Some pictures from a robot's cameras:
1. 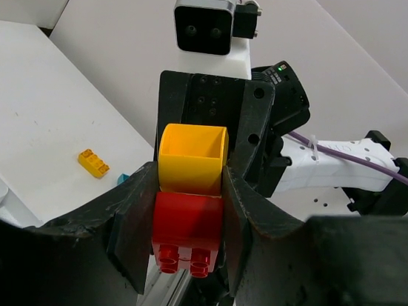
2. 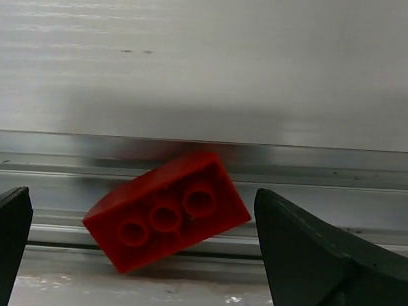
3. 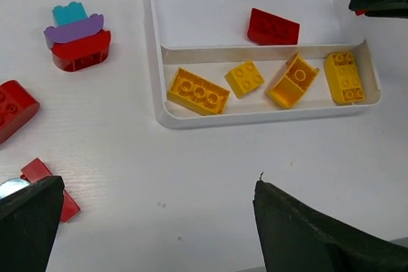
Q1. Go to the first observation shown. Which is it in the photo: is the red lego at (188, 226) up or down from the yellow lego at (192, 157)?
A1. Down.

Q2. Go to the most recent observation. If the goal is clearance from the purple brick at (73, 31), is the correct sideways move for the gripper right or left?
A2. Right.

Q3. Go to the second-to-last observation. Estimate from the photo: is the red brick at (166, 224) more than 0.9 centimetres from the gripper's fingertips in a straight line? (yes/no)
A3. Yes.

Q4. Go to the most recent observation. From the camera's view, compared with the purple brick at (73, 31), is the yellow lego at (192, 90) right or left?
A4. Right.

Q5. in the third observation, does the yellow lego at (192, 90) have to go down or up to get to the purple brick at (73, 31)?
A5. Up.

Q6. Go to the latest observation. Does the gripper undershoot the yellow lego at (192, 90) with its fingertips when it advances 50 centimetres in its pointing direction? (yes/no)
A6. No.

